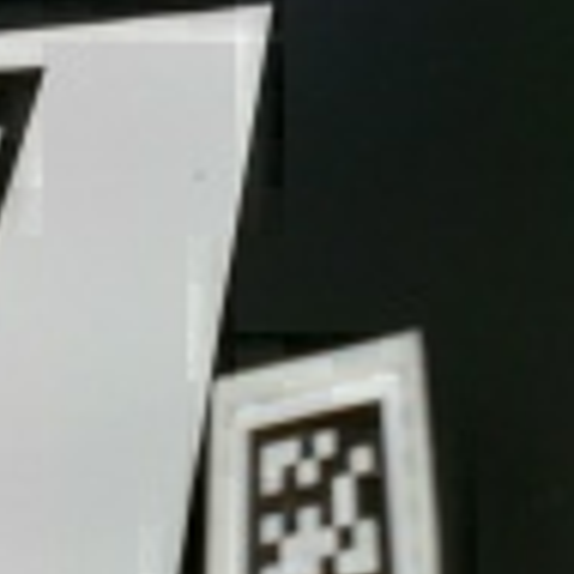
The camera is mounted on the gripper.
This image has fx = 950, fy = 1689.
The spot at (9, 528) nearer to the lens than the spot at (383, 558)?
A: Yes B: No
Answer: B
Estimate the camera's range to the spot at (311, 190).
A: 3 in B: 2 in C: 7 in D: 14 in
Answer: C
How far away does the spot at (51, 9) sit from the point where this was shot?
A: 2 in B: 3 in C: 9 in D: 5 in
Answer: C
How far does the camera sit from the spot at (516, 407)?
A: 3 in B: 6 in
Answer: B
Under 4 in from the camera, the spot at (172, 407)?
A: Yes B: No
Answer: B
What's the z-distance of the spot at (21, 353) from the camera? Answer in inches. Roughly is fine.
Answer: 7 in
In the actual world, the spot at (383, 558) is how far from the spot at (21, 353)?
A: 3 in B: 2 in
Answer: A
